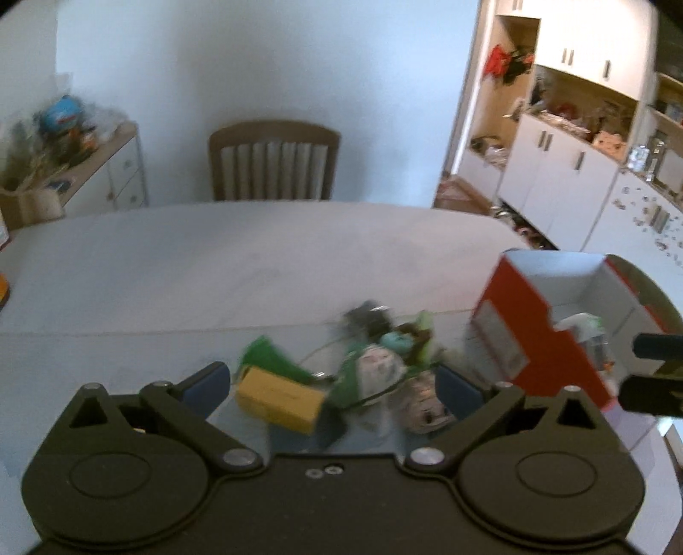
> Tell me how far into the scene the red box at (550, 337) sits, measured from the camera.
26.2 cm
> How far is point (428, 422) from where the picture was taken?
26.4 cm
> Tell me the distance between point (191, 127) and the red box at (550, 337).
121.1 cm
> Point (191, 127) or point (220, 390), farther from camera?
point (191, 127)
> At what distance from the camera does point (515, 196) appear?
224.1 cm
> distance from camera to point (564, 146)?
165.1 cm
